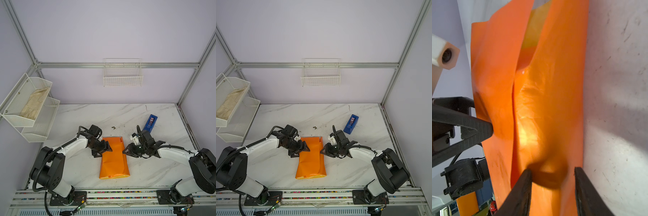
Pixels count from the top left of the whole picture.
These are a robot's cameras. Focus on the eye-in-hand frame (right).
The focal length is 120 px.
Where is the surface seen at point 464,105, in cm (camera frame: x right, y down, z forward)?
(-12.3, -0.4, 21.4)

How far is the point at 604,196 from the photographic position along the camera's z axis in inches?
5.20

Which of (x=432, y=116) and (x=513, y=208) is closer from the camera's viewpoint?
(x=513, y=208)

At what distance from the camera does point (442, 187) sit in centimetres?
33.8

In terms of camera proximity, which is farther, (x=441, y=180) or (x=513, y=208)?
(x=441, y=180)

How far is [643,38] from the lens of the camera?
76 mm

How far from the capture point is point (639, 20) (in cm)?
7.6

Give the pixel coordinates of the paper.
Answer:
(540,112)

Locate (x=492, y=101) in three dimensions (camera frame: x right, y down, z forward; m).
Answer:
(-0.047, -0.006, 0.128)

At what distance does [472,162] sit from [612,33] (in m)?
0.454

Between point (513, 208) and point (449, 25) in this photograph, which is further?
point (449, 25)

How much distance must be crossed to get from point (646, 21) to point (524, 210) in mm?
139

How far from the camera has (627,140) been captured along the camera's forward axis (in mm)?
100

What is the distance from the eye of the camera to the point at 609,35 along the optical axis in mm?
92

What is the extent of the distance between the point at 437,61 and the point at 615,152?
0.716 feet

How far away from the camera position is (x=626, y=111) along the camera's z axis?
0.095 m

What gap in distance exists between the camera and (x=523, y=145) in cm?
9.7
